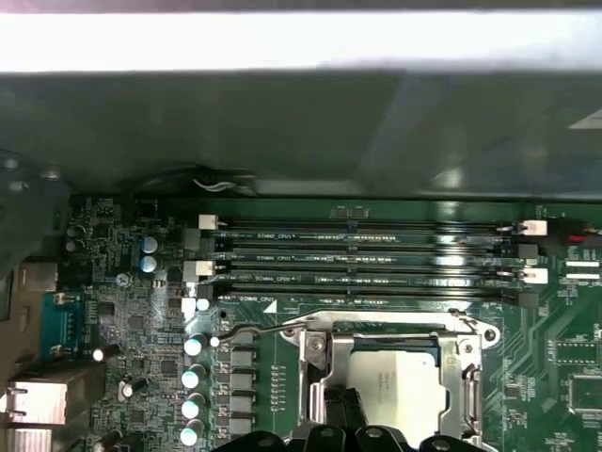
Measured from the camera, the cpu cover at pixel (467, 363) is 16.8 cm away.
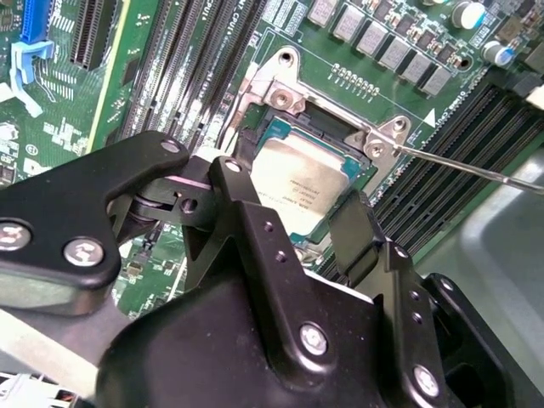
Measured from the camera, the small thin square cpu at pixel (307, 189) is 15.2 cm away.
